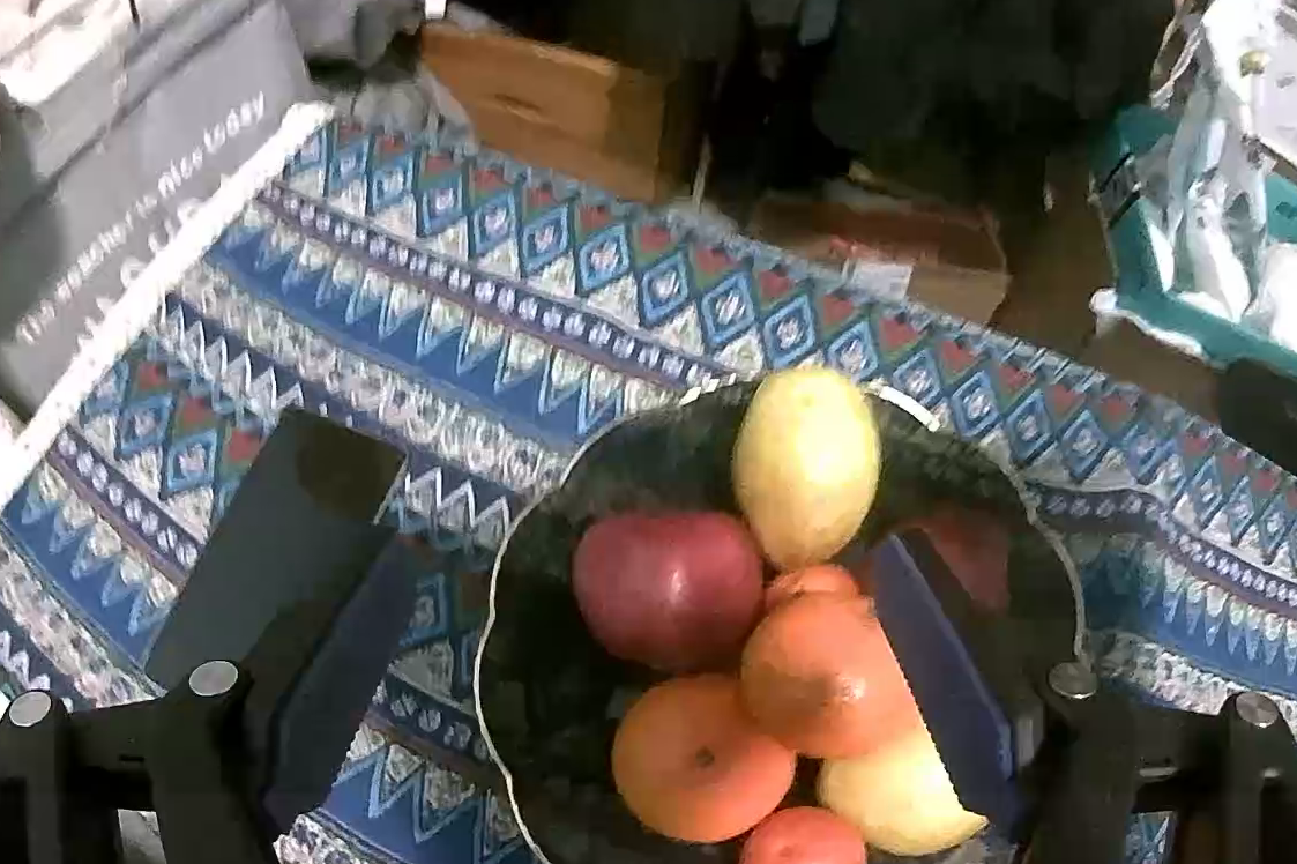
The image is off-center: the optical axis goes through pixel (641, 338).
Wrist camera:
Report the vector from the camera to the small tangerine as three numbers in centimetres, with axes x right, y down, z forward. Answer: (5.4, 17.2, 18.6)
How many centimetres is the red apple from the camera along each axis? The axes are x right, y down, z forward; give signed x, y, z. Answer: (1.0, 8.5, 23.6)
